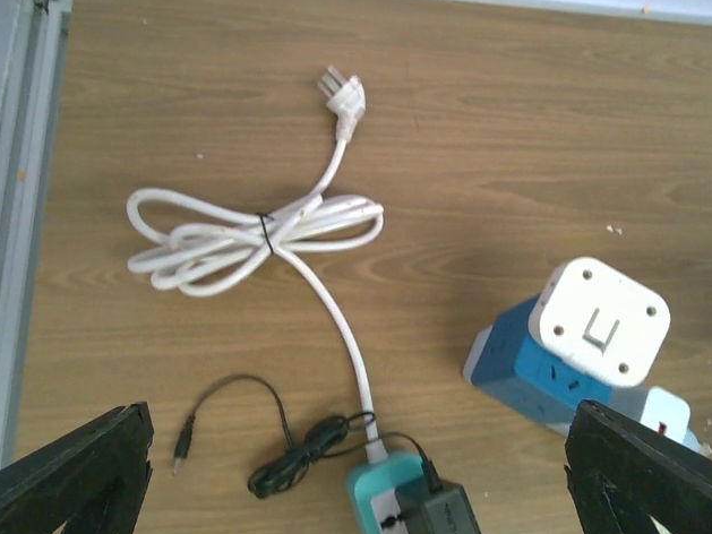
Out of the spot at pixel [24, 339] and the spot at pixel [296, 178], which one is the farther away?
spot at pixel [296, 178]
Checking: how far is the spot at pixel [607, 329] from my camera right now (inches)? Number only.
9.4
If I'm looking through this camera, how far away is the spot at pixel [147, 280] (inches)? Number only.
12.2
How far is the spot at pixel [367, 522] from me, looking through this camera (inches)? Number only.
10.1
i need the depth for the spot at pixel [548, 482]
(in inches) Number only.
12.4
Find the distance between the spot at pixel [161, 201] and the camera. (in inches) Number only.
12.9
